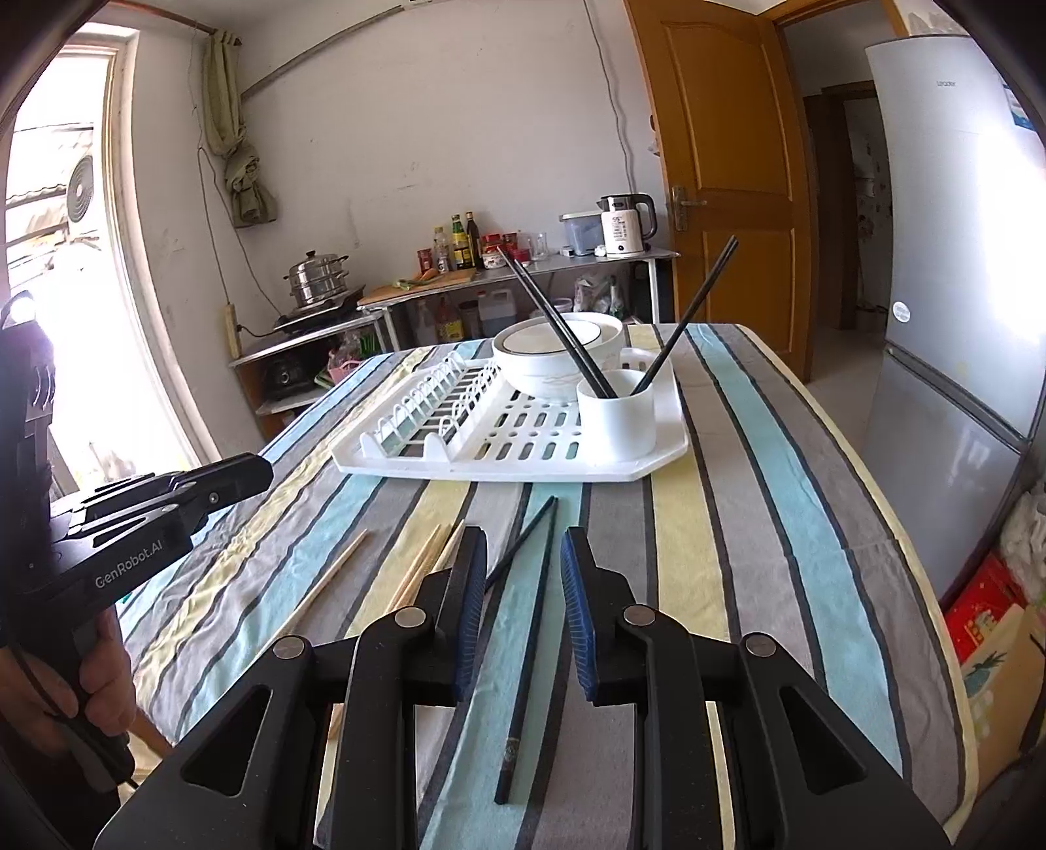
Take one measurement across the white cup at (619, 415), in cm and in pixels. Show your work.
True size ≈ 6.4 cm
Edges: (580, 418), (654, 414)
Apparent size = √((654 - 580)² + (418 - 414)²) = 74 px
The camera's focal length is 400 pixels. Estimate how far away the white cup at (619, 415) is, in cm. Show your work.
Depth = focal length × true size / apparent size = 400 × 6.4 / 74 = 34.6 cm
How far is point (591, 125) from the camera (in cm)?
139.6
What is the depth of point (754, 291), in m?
1.474
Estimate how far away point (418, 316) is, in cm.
165.3
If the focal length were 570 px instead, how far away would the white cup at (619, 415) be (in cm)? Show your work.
Depth = focal length × true size / apparent size = 570 × 6.4 / 74 = 49.3 cm
